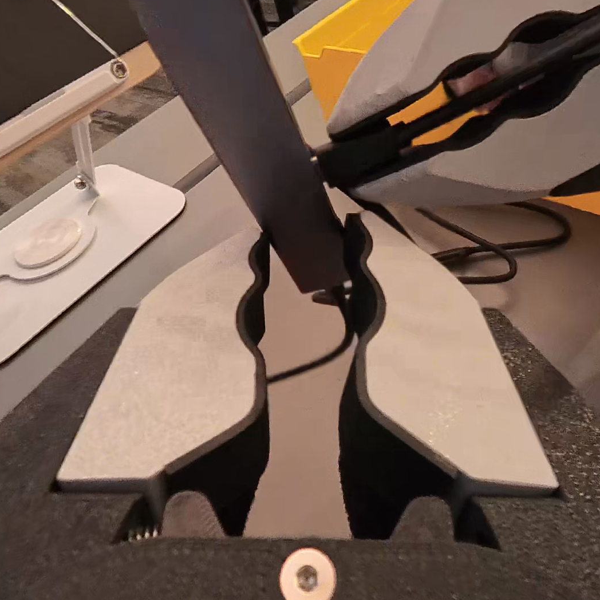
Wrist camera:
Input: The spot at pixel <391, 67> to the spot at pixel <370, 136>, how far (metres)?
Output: Approximately 0.017 metres.
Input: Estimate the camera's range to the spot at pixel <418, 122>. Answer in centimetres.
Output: Somewhere near 11.5 centimetres.
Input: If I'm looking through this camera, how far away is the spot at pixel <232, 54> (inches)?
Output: Looks like 3.7 inches.
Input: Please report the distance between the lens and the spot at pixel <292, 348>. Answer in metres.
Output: It's 0.311 metres away.
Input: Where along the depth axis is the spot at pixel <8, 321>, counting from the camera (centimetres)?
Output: About 38.3 centimetres from the camera.
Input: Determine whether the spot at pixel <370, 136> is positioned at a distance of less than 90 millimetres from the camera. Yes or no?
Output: No.
